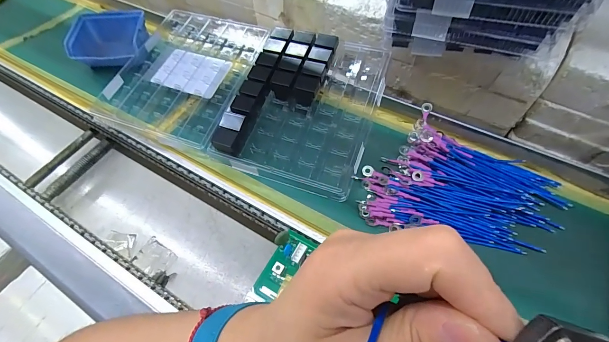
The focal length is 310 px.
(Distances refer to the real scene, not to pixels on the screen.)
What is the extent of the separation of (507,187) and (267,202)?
26.4 cm

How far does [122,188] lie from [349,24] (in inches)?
17.51

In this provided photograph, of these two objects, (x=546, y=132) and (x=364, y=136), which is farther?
(x=546, y=132)

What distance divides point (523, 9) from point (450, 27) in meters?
0.063

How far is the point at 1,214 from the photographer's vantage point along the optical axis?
0.367 meters

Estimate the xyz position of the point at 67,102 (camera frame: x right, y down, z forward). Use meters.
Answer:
(-0.361, -0.105, 0.469)

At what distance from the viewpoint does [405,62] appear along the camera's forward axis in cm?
45.3

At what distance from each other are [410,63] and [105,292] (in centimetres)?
46.9

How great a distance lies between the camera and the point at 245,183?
35.8 centimetres

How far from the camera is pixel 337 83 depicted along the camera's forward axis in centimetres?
40.4

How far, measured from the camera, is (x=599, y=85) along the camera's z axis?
1.180 feet

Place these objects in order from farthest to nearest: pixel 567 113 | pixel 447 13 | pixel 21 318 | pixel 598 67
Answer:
pixel 21 318 → pixel 567 113 → pixel 598 67 → pixel 447 13

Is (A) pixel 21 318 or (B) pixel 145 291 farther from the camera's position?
(A) pixel 21 318

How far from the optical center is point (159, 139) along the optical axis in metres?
0.389

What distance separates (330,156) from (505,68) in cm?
24.5

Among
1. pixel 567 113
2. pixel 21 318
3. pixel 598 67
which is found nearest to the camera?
pixel 598 67

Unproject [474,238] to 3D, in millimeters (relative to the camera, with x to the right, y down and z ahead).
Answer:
(171, 68, 311)

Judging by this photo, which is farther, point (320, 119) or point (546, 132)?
point (546, 132)

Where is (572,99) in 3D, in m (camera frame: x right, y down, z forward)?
(0.339, -0.090, 0.390)

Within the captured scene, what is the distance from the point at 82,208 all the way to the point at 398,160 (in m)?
0.492

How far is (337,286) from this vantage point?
10.4 centimetres

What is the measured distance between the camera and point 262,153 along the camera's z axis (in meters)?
0.374

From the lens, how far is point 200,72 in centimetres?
43.4
